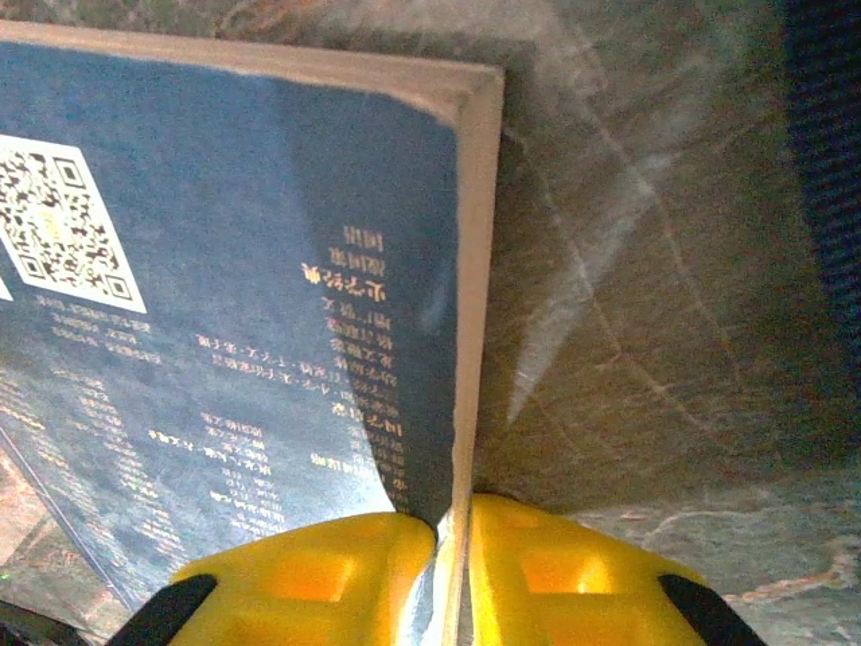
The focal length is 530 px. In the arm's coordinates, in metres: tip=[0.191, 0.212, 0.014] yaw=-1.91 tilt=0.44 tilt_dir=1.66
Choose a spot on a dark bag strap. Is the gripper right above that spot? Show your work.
Dark bag strap: pixel (824, 162)
Where the gripper would land: (438, 516)
Gap right in the picture ≈ 0.034 m
Gap up in the picture ≈ 0.068 m
Picture right, in the arm's axes = (cos(yaw), sin(yaw)) = (cos(-1.91), sin(-1.91)) = (-0.333, -0.943)
Picture up, in the arm's axes = (-sin(yaw), cos(yaw)) = (0.943, -0.333)
Move = gap right × picture right + gap up × picture up = 0.034 × (-0.333, -0.943) + 0.068 × (0.943, -0.333) = (0.053, -0.055) m
Target = tip + move = (0.191, 0.212) + (0.053, -0.055) = (0.244, 0.157) m
Distance to move = √(0.053² + (-0.055)²) = 0.076 m
Lined up (within 0.02 m)? 0.076 ≥ 0.02, so no
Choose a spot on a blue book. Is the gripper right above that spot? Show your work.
Blue book: pixel (244, 338)
Where the gripper would land: (438, 516)
Gap right in the picture ≈ -0.025 m
Gap up in the picture ≈ 0.039 m
Picture right, in the arm's axes = (cos(yaw), sin(yaw)) = (cos(-1.91), sin(-1.91)) = (-0.333, -0.943)
Picture up, in the arm's axes = (-sin(yaw), cos(yaw)) = (0.943, -0.333)
Move = gap right × picture right + gap up × picture up = -0.025 × (-0.333, -0.943) + 0.039 × (0.943, -0.333) = (0.045, 0.011) m
Target = tip + move = (0.191, 0.212) + (0.045, 0.011) = (0.236, 0.223) m
Distance to move = √(0.045² + 0.011²) = 0.046 m
Lined up (within 0.02 m)? 0.046 ≥ 0.02, so no
